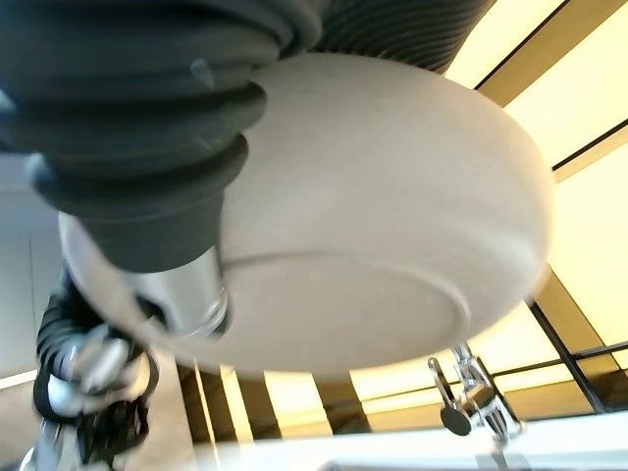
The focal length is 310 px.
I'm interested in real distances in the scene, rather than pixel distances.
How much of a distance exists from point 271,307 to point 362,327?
0.204 ft

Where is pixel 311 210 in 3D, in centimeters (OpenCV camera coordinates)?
(0.5, -1.5, 11.8)

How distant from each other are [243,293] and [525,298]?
0.15m

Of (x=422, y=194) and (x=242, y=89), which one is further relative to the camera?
(x=422, y=194)

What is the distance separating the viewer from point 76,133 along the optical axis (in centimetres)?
5.3

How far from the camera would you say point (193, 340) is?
18.9cm

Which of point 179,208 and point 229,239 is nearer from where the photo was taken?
point 179,208

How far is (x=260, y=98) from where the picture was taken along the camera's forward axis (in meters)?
0.07

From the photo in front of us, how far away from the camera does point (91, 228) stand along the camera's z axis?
0.07 m

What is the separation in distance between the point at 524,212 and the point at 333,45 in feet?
0.36

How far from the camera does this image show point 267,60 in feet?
0.20

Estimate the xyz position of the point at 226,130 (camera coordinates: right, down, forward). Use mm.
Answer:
(-15, -25, 65)

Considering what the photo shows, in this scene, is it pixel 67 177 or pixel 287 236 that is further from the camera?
pixel 287 236

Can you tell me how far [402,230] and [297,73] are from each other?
6.7 centimetres

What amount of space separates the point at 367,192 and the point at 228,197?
0.173 ft

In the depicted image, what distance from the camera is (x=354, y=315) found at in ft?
0.52

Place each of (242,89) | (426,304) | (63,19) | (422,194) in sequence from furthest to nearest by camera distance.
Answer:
(426,304), (422,194), (242,89), (63,19)

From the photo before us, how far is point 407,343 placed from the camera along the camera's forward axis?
0.622 feet

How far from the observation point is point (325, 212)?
11.9 centimetres

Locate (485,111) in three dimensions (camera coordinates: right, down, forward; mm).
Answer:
(60, -45, 101)

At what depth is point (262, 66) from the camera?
6.3 centimetres

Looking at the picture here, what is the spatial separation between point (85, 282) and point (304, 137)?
0.13m

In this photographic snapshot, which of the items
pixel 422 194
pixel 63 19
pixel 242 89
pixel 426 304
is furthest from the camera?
pixel 426 304
